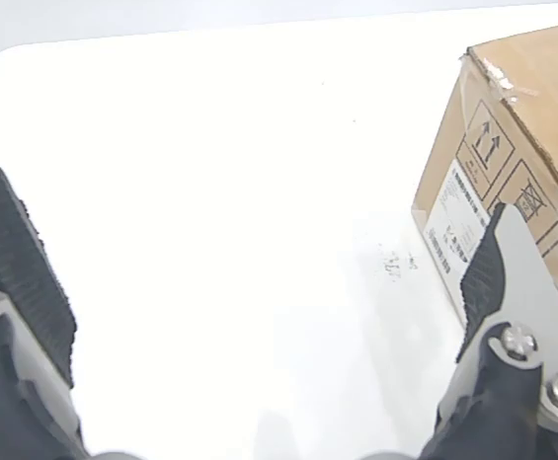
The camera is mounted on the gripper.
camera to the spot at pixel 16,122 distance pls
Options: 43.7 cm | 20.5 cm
43.7 cm

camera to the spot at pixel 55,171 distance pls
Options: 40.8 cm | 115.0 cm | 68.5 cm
40.8 cm

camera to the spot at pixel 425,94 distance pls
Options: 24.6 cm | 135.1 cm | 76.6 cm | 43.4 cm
43.4 cm

